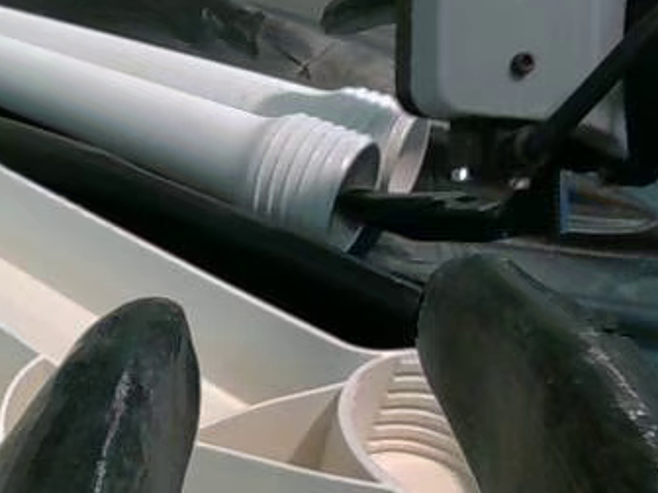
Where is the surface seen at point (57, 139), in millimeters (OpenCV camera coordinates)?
(-104, -41, 295)

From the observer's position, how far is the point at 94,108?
32.0 centimetres

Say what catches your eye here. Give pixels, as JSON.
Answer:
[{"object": "threaded corner socket", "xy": [412, 433]}]

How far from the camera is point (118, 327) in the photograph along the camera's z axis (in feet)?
0.278

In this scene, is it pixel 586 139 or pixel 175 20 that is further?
pixel 175 20

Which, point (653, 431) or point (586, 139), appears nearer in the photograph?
point (653, 431)

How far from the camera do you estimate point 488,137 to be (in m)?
0.233

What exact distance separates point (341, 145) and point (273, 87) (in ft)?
0.190

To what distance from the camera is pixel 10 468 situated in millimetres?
64

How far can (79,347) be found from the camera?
0.265 ft

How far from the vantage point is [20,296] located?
0.792 ft

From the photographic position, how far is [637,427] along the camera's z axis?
2.64 inches

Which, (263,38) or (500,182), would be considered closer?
(500,182)

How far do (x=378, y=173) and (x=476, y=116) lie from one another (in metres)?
0.060

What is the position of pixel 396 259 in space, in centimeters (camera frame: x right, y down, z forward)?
(2.4, 0.5, 29.4)

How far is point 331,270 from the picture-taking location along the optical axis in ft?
0.836

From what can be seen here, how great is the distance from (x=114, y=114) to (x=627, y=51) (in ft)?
0.629

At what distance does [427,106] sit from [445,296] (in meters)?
0.133
